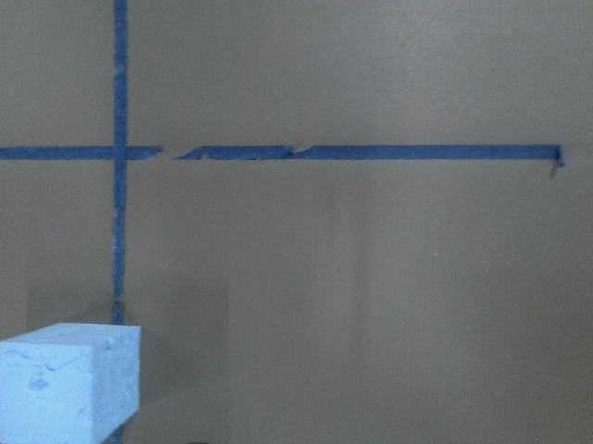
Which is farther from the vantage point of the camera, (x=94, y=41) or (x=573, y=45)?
(x=94, y=41)

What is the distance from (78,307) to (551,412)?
1.040ft

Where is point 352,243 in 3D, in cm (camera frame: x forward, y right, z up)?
(28.1, 3.6, -1.5)

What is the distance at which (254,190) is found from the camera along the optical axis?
28.7cm

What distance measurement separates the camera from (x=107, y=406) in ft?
0.805

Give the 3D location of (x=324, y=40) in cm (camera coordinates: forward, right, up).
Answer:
(28.6, 1.8, 12.1)

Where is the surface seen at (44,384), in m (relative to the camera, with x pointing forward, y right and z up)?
(0.228, -0.135, -0.088)

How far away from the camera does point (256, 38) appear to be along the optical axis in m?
0.290

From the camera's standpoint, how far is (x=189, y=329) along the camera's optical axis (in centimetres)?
28.7

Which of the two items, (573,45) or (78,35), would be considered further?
(78,35)

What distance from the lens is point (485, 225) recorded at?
27.5 centimetres

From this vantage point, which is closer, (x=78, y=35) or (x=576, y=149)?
(x=576, y=149)

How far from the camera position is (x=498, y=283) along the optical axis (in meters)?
0.274

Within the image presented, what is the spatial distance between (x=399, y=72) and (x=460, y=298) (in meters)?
0.152

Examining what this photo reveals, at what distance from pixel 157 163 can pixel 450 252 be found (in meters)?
0.204

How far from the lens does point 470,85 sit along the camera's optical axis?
10.97 inches

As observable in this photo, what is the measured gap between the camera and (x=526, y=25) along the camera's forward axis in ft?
0.910

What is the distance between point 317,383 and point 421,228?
0.400 ft

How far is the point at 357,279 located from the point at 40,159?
0.233m

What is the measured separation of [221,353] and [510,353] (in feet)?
0.610

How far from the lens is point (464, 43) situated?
11.02 inches
